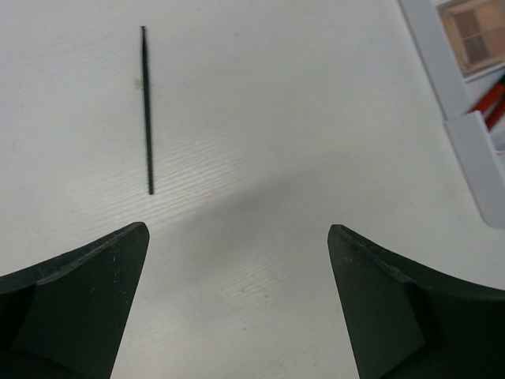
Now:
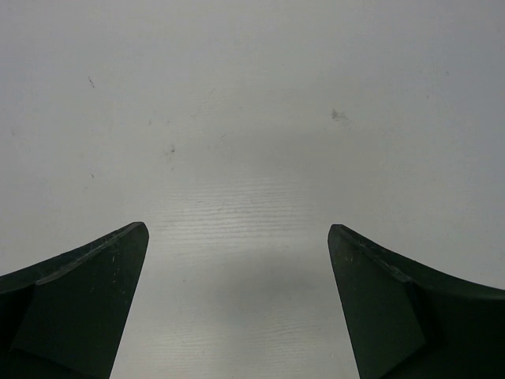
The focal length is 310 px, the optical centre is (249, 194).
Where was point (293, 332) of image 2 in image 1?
[161, 328]
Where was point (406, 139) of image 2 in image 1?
[224, 89]
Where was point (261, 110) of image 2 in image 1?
[49, 101]
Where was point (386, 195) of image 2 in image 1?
[217, 158]
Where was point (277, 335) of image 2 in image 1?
[146, 337]
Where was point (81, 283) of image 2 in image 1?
on the gripper
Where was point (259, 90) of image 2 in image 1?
[39, 76]
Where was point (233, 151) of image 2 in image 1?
[32, 159]
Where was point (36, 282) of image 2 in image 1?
on the gripper
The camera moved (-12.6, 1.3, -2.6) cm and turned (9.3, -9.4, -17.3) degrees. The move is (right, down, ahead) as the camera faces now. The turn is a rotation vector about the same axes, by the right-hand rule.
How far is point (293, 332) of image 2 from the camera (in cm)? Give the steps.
Same point in image 1: (161, 328)
Lens distortion: small
With the camera's turn undone = (161, 328) rotated by (-9.3, 9.4, 17.3) degrees = (164, 357)
Shift in x = 164 - 293 = -129 px
Pixels from centre = 164 - 249 = -85 px
Depth = (focal length * move right - pixels from centre * move ahead) / shift = (310 * (-12.6) - (-85) * (-2.6)) / (-129) = (-3906 - 221) / (-129) = -4127 / (-129) = 32.0 cm
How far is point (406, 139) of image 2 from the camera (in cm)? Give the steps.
Same point in image 1: (224, 89)
Lens distortion: small
With the camera's turn undone = (224, 89) rotated by (-9.3, 9.4, 17.3) degrees = (298, 146)
Shift in x = 298 - 406 = -108 px
Pixels from centre = 298 - 249 = 49 px
Depth = (focal length * move right - pixels from centre * move ahead) / shift = (310 * (-12.6) - 49 * (-2.6)) / (-108) = (-3906 - (-127.4)) / (-108) = -3778.6 / (-108) = 35.0 cm
